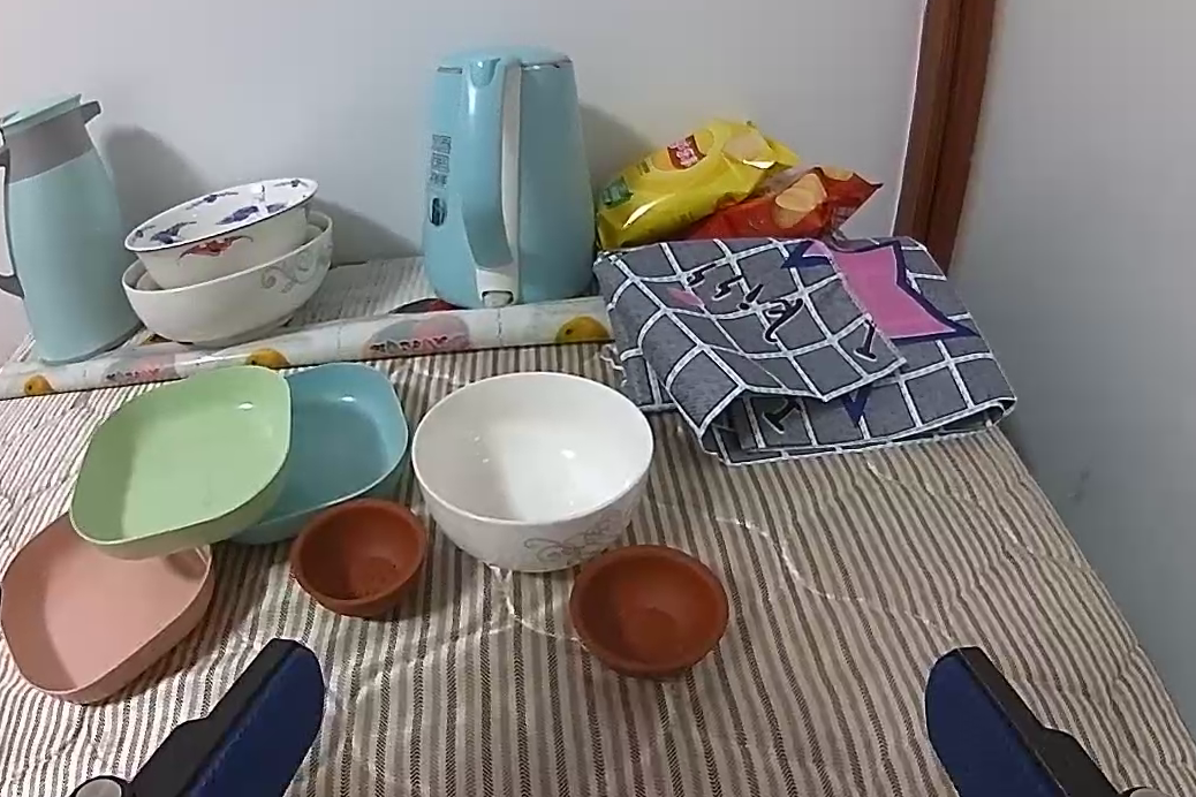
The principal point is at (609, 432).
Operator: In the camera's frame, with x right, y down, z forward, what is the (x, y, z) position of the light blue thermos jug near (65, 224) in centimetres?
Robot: -48.8, -19.2, 45.2
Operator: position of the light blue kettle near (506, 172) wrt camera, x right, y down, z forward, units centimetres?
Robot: -8.5, -19.4, 47.3
